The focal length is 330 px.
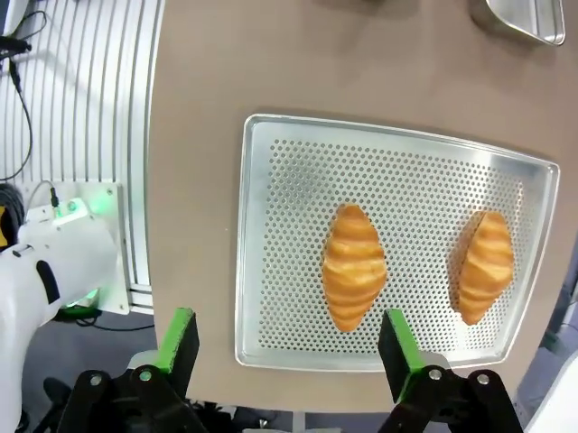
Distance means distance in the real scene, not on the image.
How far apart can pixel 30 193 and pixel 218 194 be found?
44.1cm

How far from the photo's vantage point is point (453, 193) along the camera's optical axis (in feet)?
1.138

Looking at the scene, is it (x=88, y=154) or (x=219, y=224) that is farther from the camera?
(x=88, y=154)

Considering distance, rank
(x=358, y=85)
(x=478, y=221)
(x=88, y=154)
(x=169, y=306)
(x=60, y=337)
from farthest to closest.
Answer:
(x=60, y=337), (x=88, y=154), (x=169, y=306), (x=478, y=221), (x=358, y=85)

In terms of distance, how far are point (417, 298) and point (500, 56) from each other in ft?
1.051

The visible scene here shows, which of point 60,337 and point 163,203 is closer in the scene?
point 163,203

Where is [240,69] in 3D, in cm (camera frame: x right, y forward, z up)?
(-5.2, 31.8, 16.3)

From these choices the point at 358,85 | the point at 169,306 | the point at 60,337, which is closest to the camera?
the point at 358,85

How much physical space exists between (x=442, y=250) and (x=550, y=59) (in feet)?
1.016

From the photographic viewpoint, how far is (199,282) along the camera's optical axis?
0.381 metres

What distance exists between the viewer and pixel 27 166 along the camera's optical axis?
48.5 cm

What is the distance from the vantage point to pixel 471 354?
403 millimetres

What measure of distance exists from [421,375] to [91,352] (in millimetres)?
1935

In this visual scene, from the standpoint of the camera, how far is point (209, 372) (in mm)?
418

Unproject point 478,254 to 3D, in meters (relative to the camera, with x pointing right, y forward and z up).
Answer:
(0.215, 0.331, -0.036)

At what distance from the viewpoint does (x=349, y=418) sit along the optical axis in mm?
1555

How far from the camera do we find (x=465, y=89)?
316 mm

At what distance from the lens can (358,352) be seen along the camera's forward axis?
40.0 centimetres

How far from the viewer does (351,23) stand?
0.302m

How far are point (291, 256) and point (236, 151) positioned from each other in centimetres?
13.2

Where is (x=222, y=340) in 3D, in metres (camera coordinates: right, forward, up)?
(-0.088, 0.403, -0.153)

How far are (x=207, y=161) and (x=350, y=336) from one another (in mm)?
274

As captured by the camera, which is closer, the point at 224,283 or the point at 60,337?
the point at 224,283
